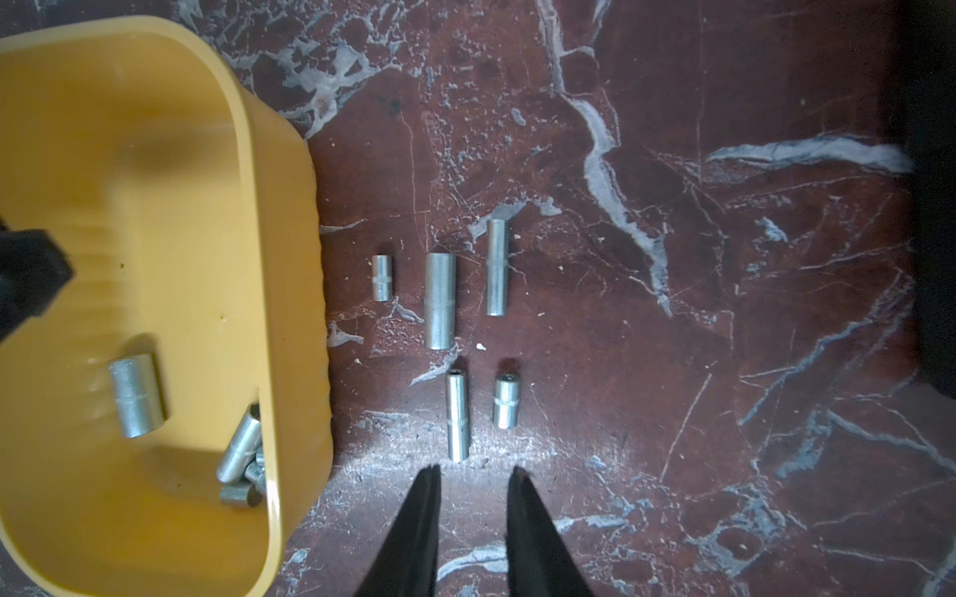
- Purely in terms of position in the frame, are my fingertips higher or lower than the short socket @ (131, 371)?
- The fingertips are lower in the frame.
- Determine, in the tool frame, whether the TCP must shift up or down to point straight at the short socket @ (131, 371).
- You'd move down.
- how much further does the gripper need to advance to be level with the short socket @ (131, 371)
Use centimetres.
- That'd be 10.0 cm.
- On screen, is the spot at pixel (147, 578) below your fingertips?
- Yes.
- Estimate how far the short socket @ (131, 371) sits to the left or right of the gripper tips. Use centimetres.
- 21.1 cm left, roughly.
